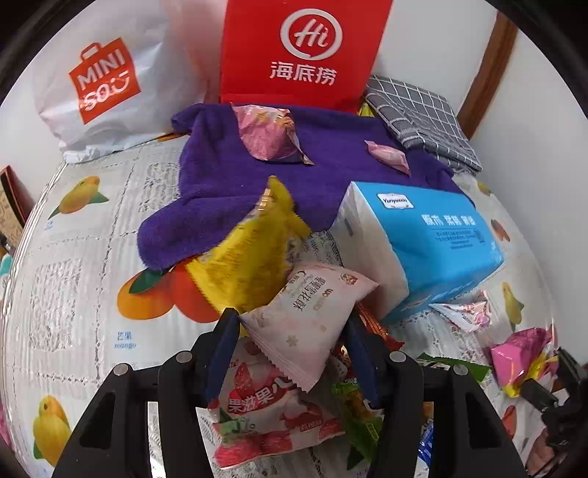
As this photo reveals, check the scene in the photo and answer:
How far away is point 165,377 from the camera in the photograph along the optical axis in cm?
6.0

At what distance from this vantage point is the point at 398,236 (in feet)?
0.40

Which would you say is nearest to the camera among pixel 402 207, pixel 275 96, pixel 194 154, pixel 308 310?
pixel 308 310

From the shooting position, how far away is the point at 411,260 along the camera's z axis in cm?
11.3

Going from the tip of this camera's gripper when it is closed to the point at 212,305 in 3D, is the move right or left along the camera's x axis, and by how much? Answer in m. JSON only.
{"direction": "left", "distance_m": 0.051}

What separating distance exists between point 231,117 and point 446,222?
280mm

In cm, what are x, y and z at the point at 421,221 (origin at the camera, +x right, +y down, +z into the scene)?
(8.7, -2.2, 13.1)

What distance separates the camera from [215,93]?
26.2cm

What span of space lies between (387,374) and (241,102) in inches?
13.34

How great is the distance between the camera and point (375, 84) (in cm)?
34.0

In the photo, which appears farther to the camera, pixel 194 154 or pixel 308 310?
pixel 194 154

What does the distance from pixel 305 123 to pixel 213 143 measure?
0.476 ft

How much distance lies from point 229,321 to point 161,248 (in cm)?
8.0

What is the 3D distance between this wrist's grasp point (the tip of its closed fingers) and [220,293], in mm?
44

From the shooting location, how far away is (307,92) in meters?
0.27

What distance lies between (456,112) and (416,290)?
741mm

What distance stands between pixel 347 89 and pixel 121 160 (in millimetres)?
340

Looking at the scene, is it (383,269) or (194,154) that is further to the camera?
(194,154)

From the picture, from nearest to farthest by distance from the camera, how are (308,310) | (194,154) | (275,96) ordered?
(308,310)
(194,154)
(275,96)

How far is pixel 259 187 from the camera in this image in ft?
0.66

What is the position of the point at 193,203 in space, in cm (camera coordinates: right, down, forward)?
(-6.3, -3.3, 13.5)

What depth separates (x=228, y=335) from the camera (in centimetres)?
9.4

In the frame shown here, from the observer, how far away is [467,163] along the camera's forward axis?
1.127 ft

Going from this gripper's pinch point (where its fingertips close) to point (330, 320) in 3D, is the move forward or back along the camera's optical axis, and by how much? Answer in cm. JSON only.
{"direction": "back", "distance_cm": 2.6}

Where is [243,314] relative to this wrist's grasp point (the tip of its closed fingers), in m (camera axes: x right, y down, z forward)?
(-0.023, -0.005, -0.021)

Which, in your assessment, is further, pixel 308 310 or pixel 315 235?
pixel 315 235

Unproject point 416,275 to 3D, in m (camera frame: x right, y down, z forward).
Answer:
(0.069, 0.011, 0.109)
